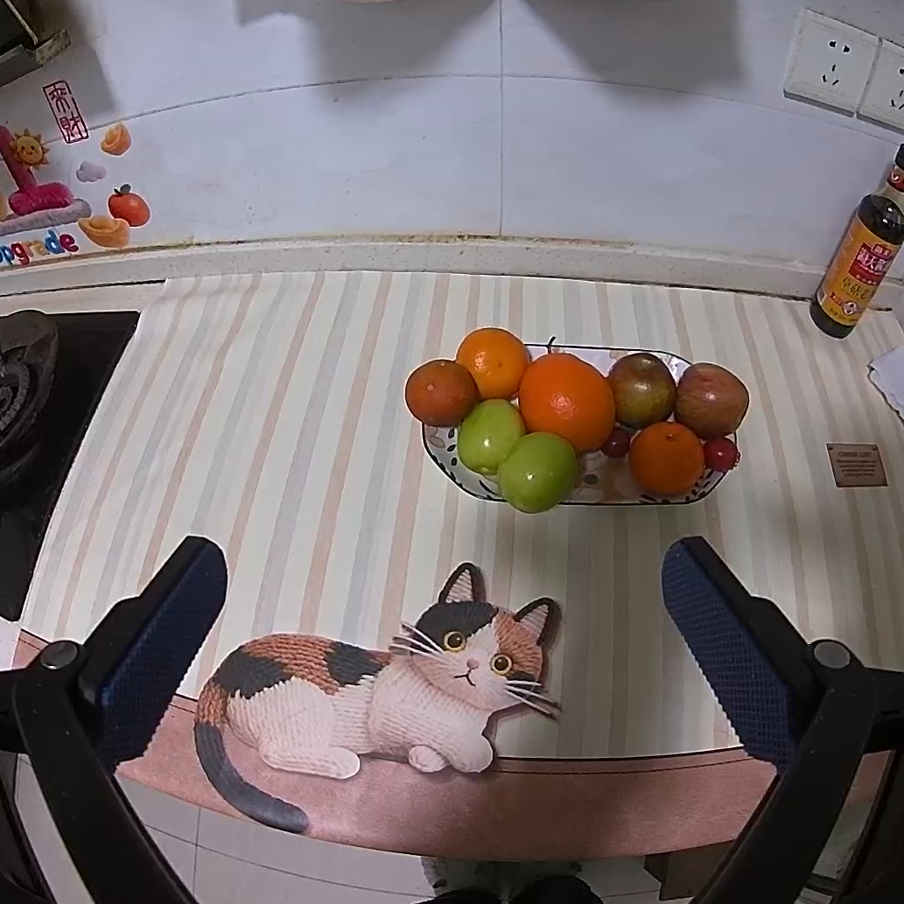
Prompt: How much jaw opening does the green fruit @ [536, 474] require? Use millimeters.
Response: 52 mm, roughly.

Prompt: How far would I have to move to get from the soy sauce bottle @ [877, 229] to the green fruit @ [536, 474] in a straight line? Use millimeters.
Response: Around 429 mm.

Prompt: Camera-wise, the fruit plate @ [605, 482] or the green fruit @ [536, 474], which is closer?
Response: The green fruit, by the look of it.

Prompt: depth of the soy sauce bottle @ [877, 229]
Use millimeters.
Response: The soy sauce bottle @ [877, 229] sits about 387 mm away.

